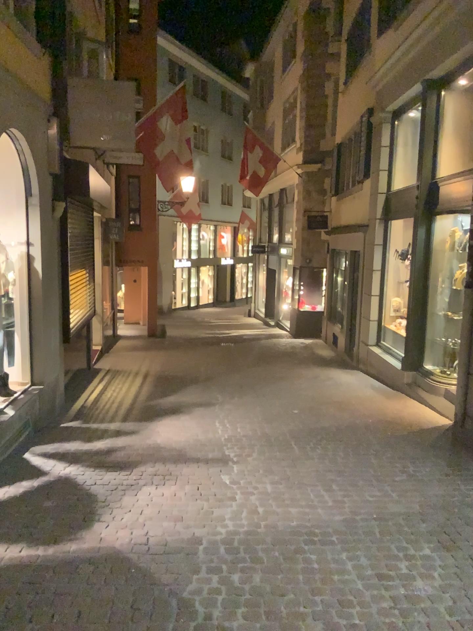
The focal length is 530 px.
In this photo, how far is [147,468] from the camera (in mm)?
4379

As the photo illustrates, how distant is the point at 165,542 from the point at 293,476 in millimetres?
1486

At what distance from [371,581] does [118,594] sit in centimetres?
134

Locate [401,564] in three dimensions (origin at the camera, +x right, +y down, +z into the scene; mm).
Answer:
(955, 1470, 3021)

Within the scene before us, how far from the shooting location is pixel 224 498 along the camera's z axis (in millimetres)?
3863

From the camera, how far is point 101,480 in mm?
4086

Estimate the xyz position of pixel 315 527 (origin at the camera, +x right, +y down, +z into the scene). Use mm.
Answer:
(523, 1433, 3441)

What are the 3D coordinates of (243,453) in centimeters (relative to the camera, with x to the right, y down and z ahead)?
(8, 134, 486)

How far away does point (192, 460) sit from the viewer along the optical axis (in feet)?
15.1

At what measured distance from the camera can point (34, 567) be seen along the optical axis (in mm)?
2861

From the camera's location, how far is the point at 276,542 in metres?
3.22

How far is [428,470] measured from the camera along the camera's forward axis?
454 centimetres

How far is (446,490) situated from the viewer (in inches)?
162

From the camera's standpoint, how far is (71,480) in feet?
13.3
